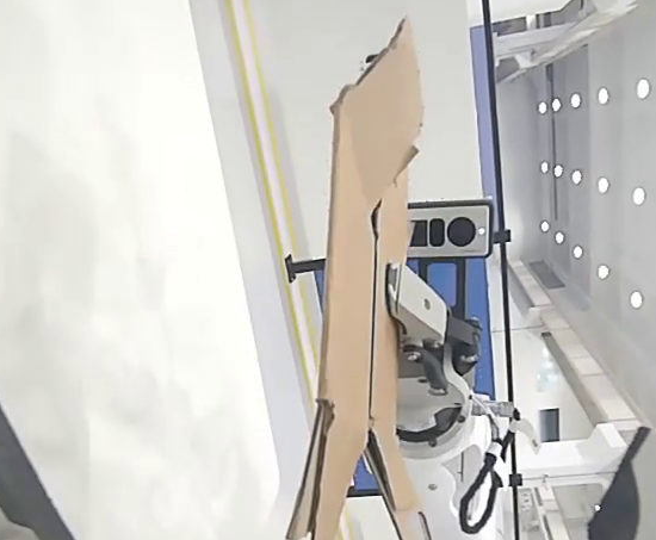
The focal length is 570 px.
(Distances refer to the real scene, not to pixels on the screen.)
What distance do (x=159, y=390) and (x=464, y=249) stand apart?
0.252 meters

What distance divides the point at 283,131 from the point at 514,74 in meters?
4.727

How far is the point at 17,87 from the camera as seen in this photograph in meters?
0.342

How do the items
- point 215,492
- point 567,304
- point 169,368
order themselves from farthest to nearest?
1. point 567,304
2. point 215,492
3. point 169,368

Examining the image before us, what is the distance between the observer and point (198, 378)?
0.520 meters

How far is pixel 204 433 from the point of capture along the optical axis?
512 mm

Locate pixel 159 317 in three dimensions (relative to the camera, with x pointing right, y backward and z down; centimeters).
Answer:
(-13.5, -46.2, 3.8)

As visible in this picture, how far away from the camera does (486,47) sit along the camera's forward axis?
2.989m

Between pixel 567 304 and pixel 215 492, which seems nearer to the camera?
pixel 215 492

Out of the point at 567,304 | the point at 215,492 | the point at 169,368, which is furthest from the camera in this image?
the point at 567,304

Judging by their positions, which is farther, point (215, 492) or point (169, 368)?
point (215, 492)

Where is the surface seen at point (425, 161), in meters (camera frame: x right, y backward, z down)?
(0.473, -2.965, -0.516)

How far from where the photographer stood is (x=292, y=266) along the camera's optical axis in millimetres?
3181

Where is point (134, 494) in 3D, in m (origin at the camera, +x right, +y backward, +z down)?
(-0.138, -0.380, 0.155)

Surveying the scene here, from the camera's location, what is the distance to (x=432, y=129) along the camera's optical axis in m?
2.930

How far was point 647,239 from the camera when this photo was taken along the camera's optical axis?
6.583m

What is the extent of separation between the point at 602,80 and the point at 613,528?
7.825m

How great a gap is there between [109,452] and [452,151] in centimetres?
277.0

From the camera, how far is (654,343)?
251.42 inches

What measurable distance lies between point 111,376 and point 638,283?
736.8cm

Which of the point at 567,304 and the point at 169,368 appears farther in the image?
the point at 567,304

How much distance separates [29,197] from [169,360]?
0.180m

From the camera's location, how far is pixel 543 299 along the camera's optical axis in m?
6.862
